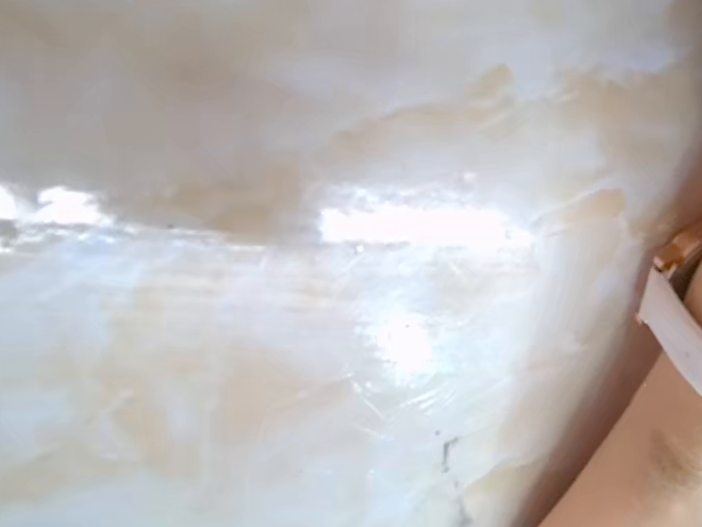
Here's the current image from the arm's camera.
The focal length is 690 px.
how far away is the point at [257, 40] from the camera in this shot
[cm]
approx. 10.0 cm
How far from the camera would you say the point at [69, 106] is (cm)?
approx. 10.1 cm
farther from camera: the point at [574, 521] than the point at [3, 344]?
yes
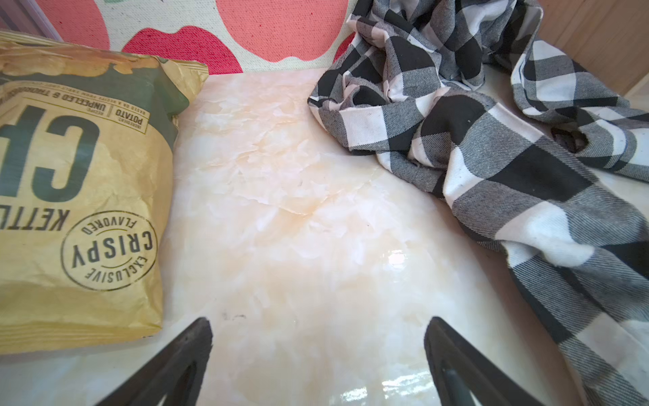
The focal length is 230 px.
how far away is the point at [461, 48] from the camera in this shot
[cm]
approx. 27.0 cm
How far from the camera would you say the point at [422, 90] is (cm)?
approx. 23.0 cm
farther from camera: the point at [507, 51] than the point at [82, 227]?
yes
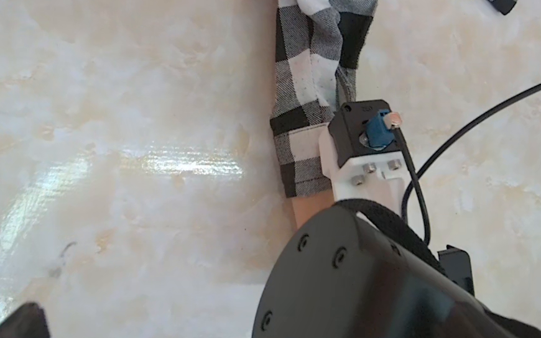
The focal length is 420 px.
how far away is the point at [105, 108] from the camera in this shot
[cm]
approx. 28.0 cm
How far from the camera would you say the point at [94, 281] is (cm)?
approx. 28.4 cm
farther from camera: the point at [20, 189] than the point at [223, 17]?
no
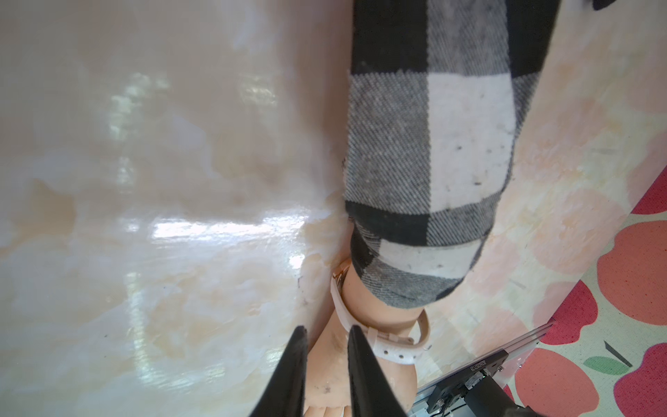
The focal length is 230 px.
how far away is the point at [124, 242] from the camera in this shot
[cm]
approx. 9.3 cm
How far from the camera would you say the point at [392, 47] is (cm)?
approx. 5.8 cm
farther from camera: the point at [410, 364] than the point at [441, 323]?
no
